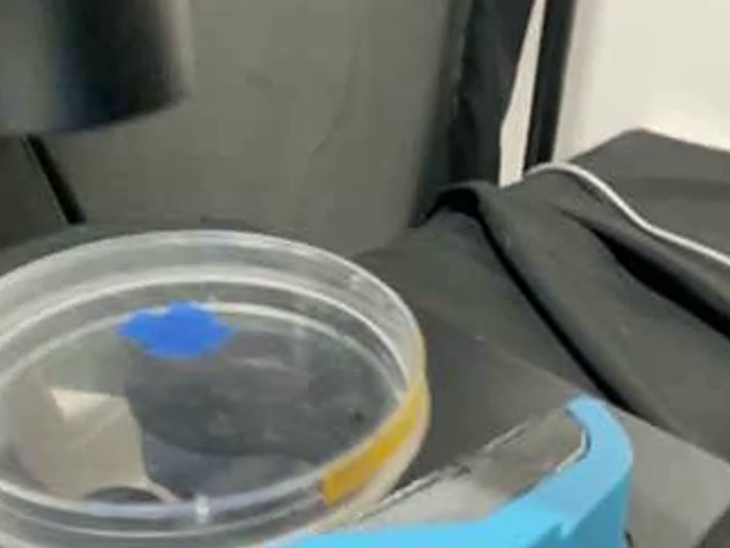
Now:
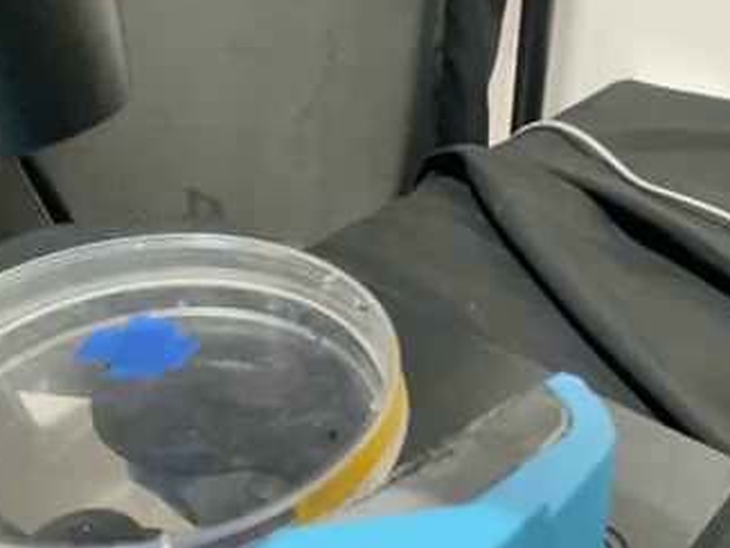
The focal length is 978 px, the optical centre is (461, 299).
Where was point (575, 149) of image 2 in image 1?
[585, 192]
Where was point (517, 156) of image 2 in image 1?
[528, 195]
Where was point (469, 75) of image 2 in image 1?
[484, 118]
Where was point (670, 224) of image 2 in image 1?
[675, 268]
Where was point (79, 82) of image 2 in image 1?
[148, 64]
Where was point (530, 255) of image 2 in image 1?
[537, 291]
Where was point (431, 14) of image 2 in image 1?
[449, 57]
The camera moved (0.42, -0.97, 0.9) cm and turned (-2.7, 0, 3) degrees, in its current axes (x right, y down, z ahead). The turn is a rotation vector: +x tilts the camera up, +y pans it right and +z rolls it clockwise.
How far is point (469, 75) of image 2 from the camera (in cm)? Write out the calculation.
In image 1: (484, 118)
Lens distortion: small
With the camera's turn undone = (484, 118) rotated by (2.7, 0, -3) degrees = (473, 69)
Parallax in y = 69 - 75 = -6 px, too small to triangulate
Depth ≈ 100.7 cm
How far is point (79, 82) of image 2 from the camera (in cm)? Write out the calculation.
In image 1: (148, 64)
Lens distortion: small
With the camera's turn undone = (148, 64) rotated by (2.7, 0, -3) degrees = (131, 32)
Parallax in x = 131 - 79 = 52 px
Pixels from centre = 131 - 461 = -330 px
Depth = (focal length · move right - pixels from centre · move ahead) / parallax = (978 · 0.42 - (-330) · 0.9) / 52 = (410.76 - (-297)) / 52 = 707.76 / 52 = 13.6 cm
